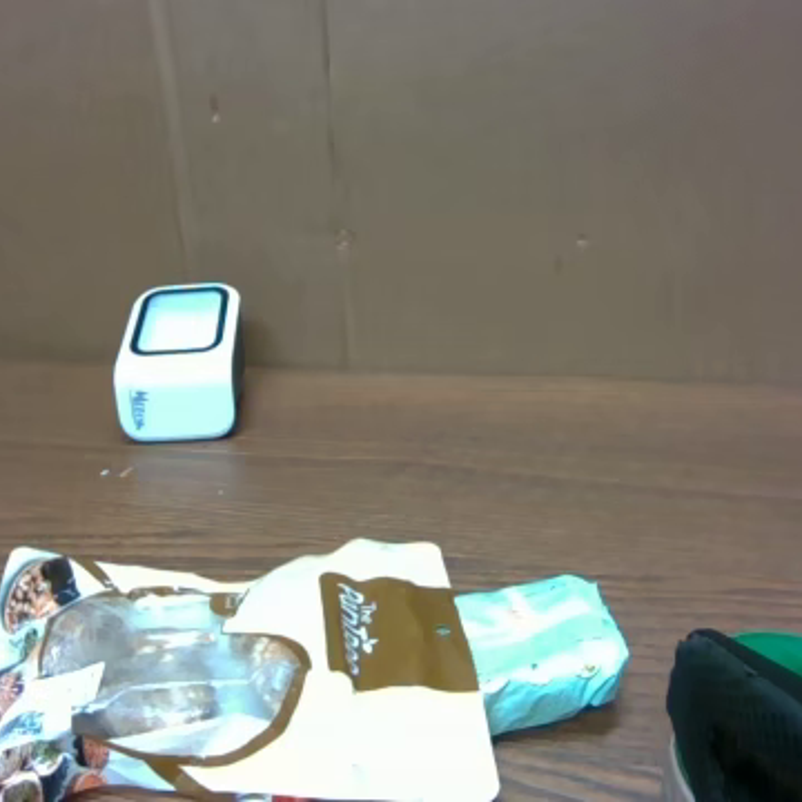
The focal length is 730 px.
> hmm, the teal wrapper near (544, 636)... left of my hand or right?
Right, I think.
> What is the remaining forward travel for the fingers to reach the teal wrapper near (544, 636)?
It's 0.166 metres.
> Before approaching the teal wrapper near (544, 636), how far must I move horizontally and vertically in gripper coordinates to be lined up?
The gripper should go 0.091 metres to the right and 0.148 metres down.
